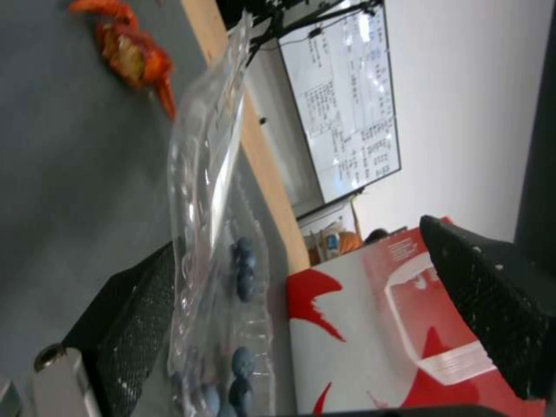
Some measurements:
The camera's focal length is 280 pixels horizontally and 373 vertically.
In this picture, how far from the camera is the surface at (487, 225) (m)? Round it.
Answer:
3.42 meters
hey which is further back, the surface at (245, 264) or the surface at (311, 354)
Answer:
the surface at (311, 354)
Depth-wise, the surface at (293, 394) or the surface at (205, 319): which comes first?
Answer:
the surface at (205, 319)
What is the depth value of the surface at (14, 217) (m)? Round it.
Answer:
0.11 meters
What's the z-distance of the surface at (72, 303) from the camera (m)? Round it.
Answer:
0.12 meters
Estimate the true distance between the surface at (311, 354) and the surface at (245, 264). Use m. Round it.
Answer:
0.18 meters
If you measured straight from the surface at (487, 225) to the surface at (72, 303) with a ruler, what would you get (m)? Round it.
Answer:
4.23 meters
